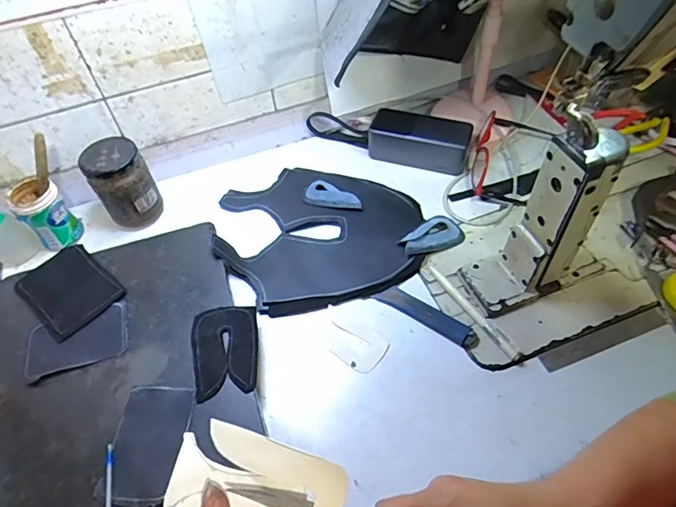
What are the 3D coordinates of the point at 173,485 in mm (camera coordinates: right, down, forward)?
(-79, 112, 232)

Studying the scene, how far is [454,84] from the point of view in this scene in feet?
2.299

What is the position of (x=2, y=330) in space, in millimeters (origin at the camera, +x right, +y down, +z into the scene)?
(-350, 81, 501)

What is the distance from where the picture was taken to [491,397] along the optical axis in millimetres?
446

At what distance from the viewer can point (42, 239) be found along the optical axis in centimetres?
58.4

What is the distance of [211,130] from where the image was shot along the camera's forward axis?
642 mm

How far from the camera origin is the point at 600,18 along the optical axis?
11.35 inches

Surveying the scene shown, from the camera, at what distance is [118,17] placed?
51.7 cm

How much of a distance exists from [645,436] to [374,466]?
210 mm

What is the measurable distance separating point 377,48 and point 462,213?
250mm

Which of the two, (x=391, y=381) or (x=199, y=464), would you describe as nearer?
(x=199, y=464)

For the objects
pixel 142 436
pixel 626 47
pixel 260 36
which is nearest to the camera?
pixel 626 47

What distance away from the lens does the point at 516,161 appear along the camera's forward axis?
617 millimetres

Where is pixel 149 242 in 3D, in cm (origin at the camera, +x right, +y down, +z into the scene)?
(-22.1, -1.3, 56.3)

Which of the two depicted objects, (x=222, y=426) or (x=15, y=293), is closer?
(x=222, y=426)

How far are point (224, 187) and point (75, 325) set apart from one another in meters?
0.288

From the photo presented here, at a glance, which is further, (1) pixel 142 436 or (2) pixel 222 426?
(1) pixel 142 436

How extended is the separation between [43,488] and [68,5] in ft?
1.514

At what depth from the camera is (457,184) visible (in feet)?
1.981

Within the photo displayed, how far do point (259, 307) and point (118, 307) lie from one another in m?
0.146

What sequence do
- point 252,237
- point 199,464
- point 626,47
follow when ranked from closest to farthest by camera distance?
point 199,464 → point 626,47 → point 252,237

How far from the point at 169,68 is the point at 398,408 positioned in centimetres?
46.5

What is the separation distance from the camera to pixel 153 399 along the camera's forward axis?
1.444ft
